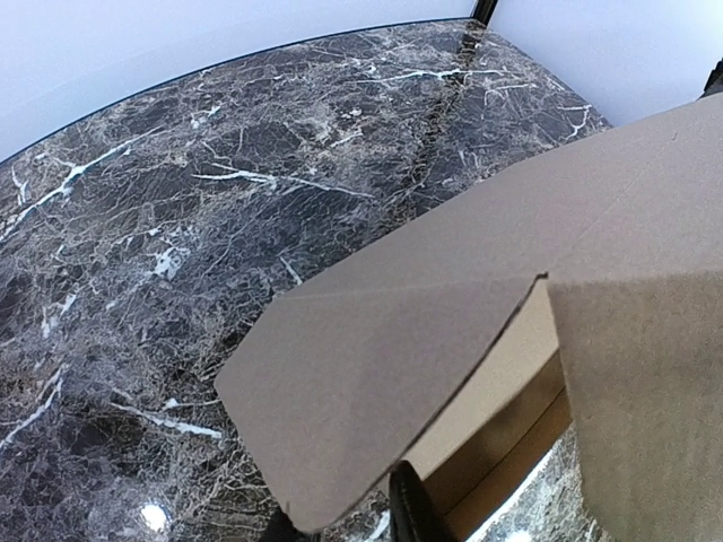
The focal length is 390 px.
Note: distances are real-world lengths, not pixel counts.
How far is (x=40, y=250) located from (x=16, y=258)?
2.8 centimetres

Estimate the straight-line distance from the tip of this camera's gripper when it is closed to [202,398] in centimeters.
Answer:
18.7

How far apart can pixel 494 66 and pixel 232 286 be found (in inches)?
21.22

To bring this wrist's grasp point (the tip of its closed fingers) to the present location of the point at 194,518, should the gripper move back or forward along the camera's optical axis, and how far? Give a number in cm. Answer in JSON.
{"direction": "forward", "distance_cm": 11.1}

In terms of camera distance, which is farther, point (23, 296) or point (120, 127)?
point (120, 127)

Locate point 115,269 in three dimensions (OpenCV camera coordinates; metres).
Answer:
(-0.193, -0.003, 0.276)

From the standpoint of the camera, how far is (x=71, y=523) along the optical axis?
0.586 feet

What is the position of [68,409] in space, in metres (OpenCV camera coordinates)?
(-0.206, 0.099, 0.217)

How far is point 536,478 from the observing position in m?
0.250

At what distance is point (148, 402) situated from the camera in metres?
0.234

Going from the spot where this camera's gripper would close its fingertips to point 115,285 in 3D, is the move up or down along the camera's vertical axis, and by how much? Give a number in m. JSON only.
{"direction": "up", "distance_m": 0.044}

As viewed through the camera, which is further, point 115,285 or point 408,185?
point 408,185

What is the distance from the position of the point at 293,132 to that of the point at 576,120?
0.451m

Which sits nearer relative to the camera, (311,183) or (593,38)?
(311,183)

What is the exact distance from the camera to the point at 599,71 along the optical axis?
56.8 centimetres

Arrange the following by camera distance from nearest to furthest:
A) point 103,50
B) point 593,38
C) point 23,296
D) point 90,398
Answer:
point 90,398
point 23,296
point 103,50
point 593,38

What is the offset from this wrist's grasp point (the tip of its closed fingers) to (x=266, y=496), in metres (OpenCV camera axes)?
(-0.058, 0.092, 0.128)

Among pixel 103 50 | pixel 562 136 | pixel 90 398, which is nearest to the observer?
pixel 90 398

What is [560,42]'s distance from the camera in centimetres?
60.0

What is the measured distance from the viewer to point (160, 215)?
308mm

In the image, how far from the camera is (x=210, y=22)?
1.291 feet

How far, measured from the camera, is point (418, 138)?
1.339 feet

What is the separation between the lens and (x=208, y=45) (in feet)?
1.377

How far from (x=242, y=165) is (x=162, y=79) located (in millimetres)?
208

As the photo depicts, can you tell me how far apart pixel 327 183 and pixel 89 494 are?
32.4 centimetres

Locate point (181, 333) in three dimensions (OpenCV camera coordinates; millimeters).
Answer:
(-125, 45, 263)

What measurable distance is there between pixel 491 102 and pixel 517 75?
0.461ft
